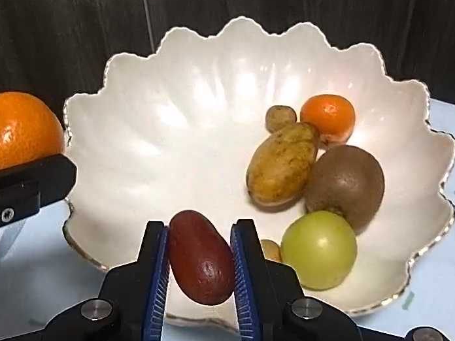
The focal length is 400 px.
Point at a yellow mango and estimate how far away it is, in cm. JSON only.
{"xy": [282, 164], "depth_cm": 27.2}
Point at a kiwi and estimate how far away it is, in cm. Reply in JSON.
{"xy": [346, 183], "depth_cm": 24.6}
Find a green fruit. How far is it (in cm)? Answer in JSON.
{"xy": [318, 250], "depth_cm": 22.0}
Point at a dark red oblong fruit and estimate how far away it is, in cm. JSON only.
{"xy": [202, 257], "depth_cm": 10.8}
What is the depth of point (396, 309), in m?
0.228
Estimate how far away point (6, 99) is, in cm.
14.4
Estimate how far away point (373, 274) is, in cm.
21.8
